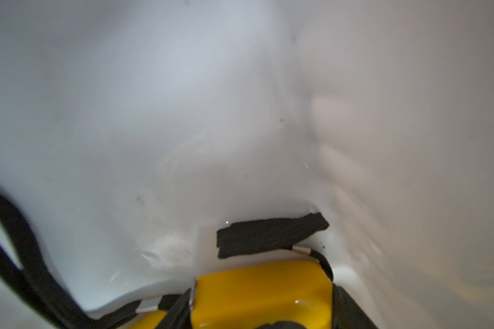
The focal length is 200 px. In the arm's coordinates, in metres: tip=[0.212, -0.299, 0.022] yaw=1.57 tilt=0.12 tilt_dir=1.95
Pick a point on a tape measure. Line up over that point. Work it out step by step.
Tape measure: at (261, 303)
Going straight down, the gripper lands at: (266, 297)
Gap right in the image: about -0.003 m
Gap up in the image: about 0.012 m, ignoring height (the point only appears below the landing spot because of the viewpoint)
Image right, in the arm's axes = (cos(yaw), sin(yaw)) = (cos(1.57), sin(1.57)) = (0.001, 1.000)
Image up, in the arm's axes = (-sin(yaw), cos(yaw)) = (-1.000, 0.001)
Move = gap right * image right + gap up * image up = -0.003 * (0.001, 1.000) + 0.012 * (-1.000, 0.001) = (-0.012, -0.003) m
Target = tip + move = (0.212, -0.299) + (-0.012, -0.003) = (0.200, -0.302) m
Length of the move = sqrt((-0.012)^2 + (-0.003)^2) = 0.012 m
Lined up already (within 0.02 m)? 0.012 < 0.02, so yes
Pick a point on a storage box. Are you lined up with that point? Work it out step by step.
Storage box: at (201, 123)
Going straight down, the gripper lands at: (266, 297)
Gap right in the image: about -0.022 m
Gap up in the image: about 0.075 m
Image right, in the arm's axes = (cos(yaw), sin(yaw)) = (cos(1.57), sin(1.57)) = (0.001, 1.000)
Image up, in the arm's axes = (-sin(yaw), cos(yaw)) = (-1.000, 0.001)
Move = gap right * image right + gap up * image up = -0.022 * (0.001, 1.000) + 0.075 * (-1.000, 0.001) = (-0.075, -0.022) m
Target = tip + move = (0.212, -0.299) + (-0.075, -0.022) = (0.137, -0.321) m
Length of the move = sqrt((-0.075)^2 + (-0.022)^2) = 0.078 m
Lined up (within 0.02 m)? 0.078 >= 0.02, so no
